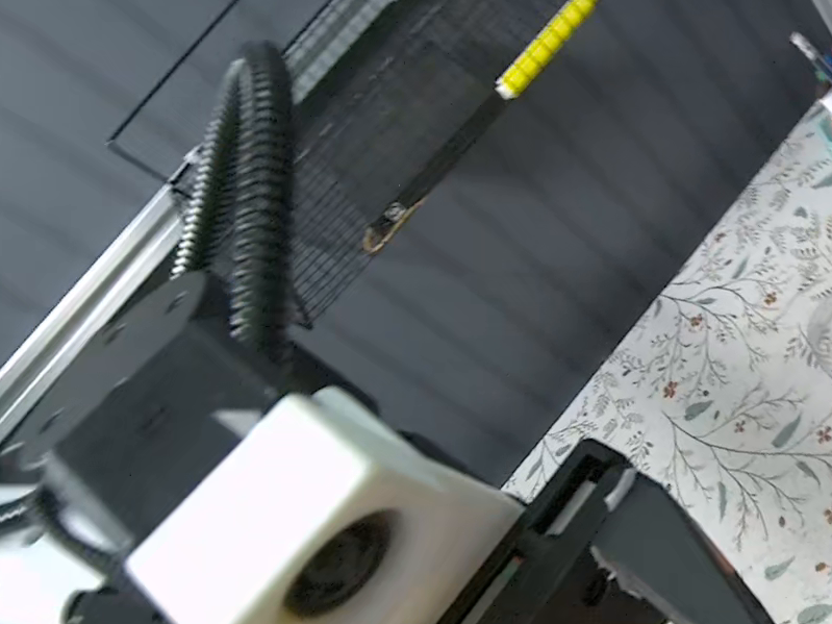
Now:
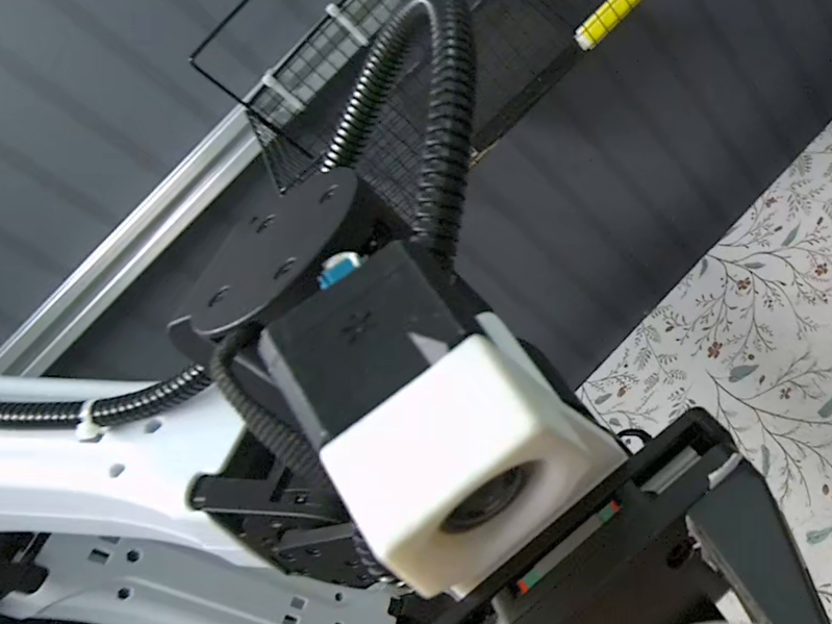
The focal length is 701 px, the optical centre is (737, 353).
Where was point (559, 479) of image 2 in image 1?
moved
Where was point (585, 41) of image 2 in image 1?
[507, 91]
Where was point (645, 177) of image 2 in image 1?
[592, 223]
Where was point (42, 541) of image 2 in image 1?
out of view
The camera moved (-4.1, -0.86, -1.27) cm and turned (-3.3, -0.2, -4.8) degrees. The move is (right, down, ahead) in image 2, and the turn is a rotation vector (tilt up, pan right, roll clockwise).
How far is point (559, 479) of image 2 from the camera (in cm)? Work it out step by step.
Same point in image 1: it moved, so can't triangulate
Estimated depth ≈ 12.6 cm
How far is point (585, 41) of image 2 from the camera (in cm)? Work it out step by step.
Same point in image 1: (507, 91)
Lens distortion: small, but non-square pixels can throw off triangulation
Estimated depth ≈ 53.8 cm
